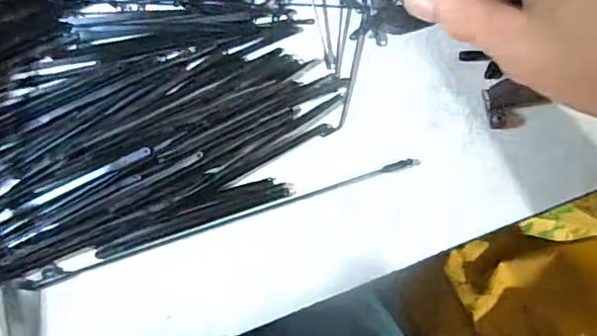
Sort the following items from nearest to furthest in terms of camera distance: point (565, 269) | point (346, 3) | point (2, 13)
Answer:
point (2, 13) < point (346, 3) < point (565, 269)

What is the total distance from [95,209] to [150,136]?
44 mm

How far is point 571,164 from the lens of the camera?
0.309 m

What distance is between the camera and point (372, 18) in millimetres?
296

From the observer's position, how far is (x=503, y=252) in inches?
30.27

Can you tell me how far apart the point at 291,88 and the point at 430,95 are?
0.077m

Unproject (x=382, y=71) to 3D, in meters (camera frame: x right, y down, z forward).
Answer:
(0.045, -0.052, 0.297)

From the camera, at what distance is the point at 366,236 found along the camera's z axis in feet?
0.962

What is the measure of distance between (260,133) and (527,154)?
14.9 centimetres

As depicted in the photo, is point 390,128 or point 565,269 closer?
point 390,128

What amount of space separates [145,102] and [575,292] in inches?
25.65

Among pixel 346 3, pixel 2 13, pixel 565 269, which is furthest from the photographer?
pixel 565 269

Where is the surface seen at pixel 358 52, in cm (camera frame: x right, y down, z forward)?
(3.2, -6.2, 29.5)

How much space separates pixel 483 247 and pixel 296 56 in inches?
23.02

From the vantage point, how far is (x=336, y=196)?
292mm

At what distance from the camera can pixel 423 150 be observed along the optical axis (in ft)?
0.984

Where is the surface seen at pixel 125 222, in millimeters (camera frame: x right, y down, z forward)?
(-85, 27, 271)

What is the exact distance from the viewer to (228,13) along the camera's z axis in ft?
0.920

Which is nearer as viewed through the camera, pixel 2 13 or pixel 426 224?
pixel 2 13

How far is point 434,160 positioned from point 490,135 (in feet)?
0.116

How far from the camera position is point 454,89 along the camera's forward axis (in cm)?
30.4

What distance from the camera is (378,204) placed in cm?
29.5
